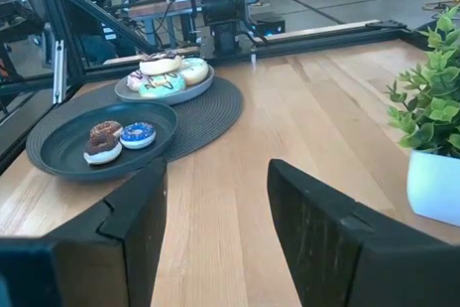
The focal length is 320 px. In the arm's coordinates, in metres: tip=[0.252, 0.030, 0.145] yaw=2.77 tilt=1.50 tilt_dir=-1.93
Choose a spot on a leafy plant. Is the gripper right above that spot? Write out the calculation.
Leafy plant: pixel (446, 96)
Where the gripper would land: below the picture
Offset right in the picture ≈ 0.167 m
Offset up in the picture ≈ 0.119 m
Picture right, in the arm's axes = (cos(yaw), sin(yaw)) = (cos(2.77), sin(2.77)) = (-0.932, 0.363)
Picture up, in the arm's axes = (-sin(yaw), cos(yaw)) = (-0.363, -0.932)
Move = offset right × picture right + offset up × picture up = 0.167 × (-0.932, 0.363) + 0.119 × (-0.363, -0.932) = (-0.199, -0.050) m
Goal = tip + move = (0.252, 0.030) + (-0.199, -0.050) = (0.053, -0.020) m
Distance to move = √((-0.199)² + (-0.050)²) = 0.205 m
Lined up (within 0.02 m)? 0.205 ≥ 0.02, so no
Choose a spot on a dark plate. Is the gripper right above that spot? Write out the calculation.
Dark plate: pixel (64, 142)
Where the gripper would land: below the picture
Offset right in the picture ≈ -0.208 m
Offset up in the picture ≈ 0.324 m
Picture right, in the arm's axes = (cos(yaw), sin(yaw)) = (cos(2.77), sin(2.77)) = (-0.932, 0.363)
Picture up, in the arm's axes = (-sin(yaw), cos(yaw)) = (-0.363, -0.932)
Move = offset right × picture right + offset up × picture up = -0.208 × (-0.932, 0.363) + 0.324 × (-0.363, -0.932) = (0.076, -0.377) m
Goal = tip + move = (0.252, 0.030) + (0.076, -0.377) = (0.328, -0.347) m
Distance to move = √(0.076² + (-0.377)²) = 0.385 m
Lined up (within 0.02 m)? 0.385 ≥ 0.02, so no
